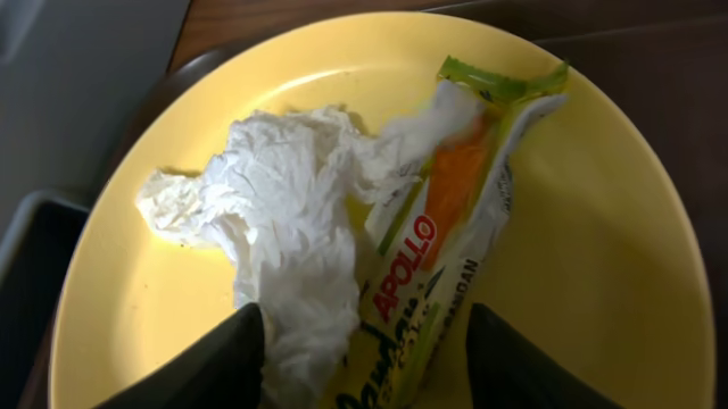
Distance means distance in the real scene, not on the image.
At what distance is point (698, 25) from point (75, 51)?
0.779 ft

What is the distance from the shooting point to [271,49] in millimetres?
152

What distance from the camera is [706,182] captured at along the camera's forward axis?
107 mm

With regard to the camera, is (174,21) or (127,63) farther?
(174,21)

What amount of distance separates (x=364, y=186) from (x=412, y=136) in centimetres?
2.1

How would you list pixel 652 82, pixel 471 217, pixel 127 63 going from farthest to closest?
pixel 127 63, pixel 652 82, pixel 471 217

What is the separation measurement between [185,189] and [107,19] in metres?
0.096

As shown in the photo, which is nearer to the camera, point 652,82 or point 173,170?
point 652,82

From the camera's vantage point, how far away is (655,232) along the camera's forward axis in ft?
0.303

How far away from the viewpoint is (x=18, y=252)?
0.428ft

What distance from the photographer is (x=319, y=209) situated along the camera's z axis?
10.1 cm

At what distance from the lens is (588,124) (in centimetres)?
10.6

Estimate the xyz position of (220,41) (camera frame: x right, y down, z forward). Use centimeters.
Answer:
(-7.6, -8.7, 19.9)

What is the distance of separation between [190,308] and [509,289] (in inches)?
4.29

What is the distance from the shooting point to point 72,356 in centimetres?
12.2

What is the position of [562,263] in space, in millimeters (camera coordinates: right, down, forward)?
(59, 18, 107)

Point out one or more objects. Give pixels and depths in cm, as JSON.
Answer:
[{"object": "crumpled white paper", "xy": [274, 205], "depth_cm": 10.3}, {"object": "green-and-orange wrapper", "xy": [444, 216], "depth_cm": 10.2}]

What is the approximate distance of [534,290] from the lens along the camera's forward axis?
107mm
